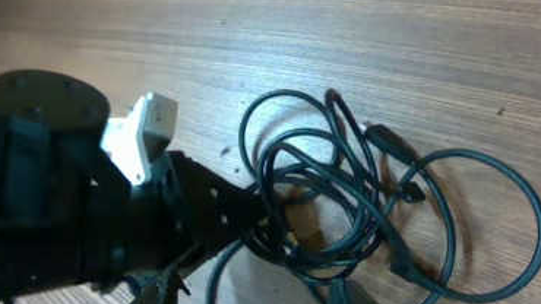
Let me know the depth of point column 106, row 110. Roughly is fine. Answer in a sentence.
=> I'd estimate 9 inches.
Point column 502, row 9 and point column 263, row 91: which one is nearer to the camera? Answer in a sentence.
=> The nearer one is point column 502, row 9.
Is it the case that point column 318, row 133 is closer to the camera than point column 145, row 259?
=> Nope
